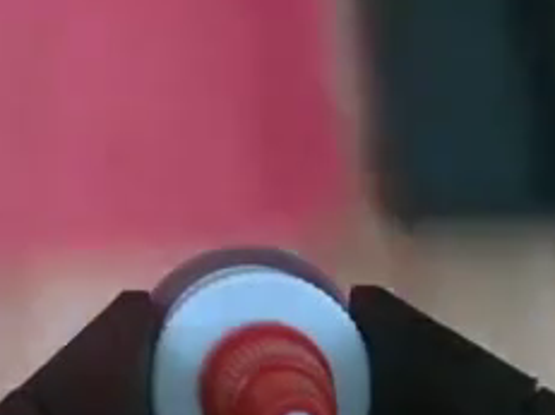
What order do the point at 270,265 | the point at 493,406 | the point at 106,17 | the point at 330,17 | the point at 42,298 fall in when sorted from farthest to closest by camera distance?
the point at 330,17, the point at 106,17, the point at 42,298, the point at 270,265, the point at 493,406

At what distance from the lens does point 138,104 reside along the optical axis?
0.26 m

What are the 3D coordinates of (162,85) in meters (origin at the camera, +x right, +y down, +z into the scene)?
(-0.041, -0.043, 0.267)

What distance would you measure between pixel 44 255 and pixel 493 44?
0.599 feet

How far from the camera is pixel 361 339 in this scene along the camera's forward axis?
3.71 inches

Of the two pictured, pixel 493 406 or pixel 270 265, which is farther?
pixel 270 265

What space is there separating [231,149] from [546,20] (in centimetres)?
13.6

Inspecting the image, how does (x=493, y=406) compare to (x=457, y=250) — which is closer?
(x=493, y=406)

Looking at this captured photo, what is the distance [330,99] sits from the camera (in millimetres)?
283

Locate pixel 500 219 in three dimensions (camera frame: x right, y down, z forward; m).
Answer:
(0.077, 0.004, 0.284)

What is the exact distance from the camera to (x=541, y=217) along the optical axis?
288 mm

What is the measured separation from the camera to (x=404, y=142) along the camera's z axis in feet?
0.93

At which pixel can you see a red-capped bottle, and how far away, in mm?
(258, 397), 83 mm

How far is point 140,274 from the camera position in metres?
0.25

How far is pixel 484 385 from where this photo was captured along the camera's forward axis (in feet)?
0.26

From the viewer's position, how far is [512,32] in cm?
30.5

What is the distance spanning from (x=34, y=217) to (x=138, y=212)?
34 millimetres

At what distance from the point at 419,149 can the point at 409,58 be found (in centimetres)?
3.5
